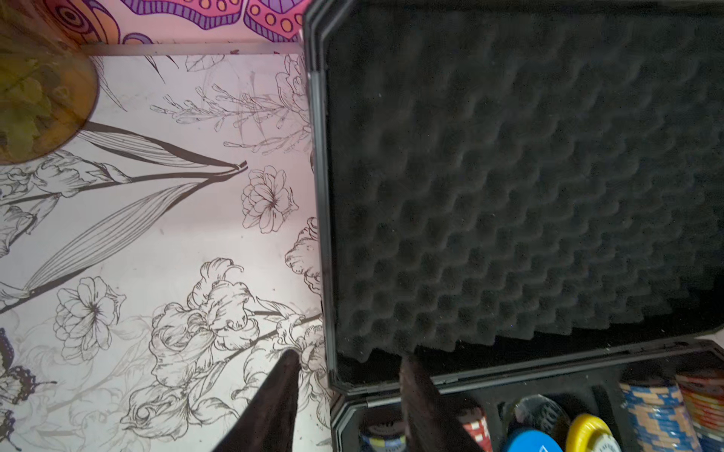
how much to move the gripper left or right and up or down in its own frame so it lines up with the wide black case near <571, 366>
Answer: 17.3 centimetres right and 9.5 centimetres down
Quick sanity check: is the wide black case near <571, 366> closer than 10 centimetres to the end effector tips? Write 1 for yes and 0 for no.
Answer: 0
